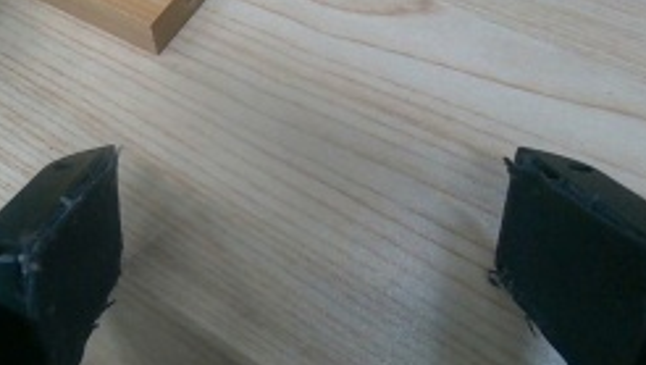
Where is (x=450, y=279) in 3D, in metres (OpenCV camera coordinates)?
(0.022, 0.017, 0.107)

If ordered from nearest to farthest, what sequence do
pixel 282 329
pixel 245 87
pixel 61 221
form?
pixel 61 221 → pixel 282 329 → pixel 245 87

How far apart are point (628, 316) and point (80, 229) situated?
67 millimetres

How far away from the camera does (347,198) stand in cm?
11.3

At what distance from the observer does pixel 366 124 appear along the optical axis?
0.121m

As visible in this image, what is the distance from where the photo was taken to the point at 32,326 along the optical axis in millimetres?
59

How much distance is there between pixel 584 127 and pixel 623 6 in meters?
0.038

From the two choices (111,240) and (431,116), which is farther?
(431,116)

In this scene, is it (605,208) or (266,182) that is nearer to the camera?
(605,208)

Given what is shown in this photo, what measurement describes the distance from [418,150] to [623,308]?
0.054 m

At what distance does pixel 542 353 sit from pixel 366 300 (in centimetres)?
3.0

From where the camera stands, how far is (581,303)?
0.258ft

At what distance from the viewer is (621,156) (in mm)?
123

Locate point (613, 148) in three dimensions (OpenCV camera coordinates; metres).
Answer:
(0.058, -0.007, 0.123)

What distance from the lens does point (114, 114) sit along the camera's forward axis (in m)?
0.116

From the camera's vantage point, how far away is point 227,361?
97mm

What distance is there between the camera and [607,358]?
0.245ft

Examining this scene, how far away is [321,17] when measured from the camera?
0.133 m

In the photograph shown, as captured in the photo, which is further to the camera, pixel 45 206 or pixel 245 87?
pixel 245 87

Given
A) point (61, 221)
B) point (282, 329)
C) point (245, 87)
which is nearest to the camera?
point (61, 221)

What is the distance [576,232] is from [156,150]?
7.6 centimetres

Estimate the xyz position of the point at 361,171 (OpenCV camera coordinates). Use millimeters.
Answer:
(7, -2, 116)
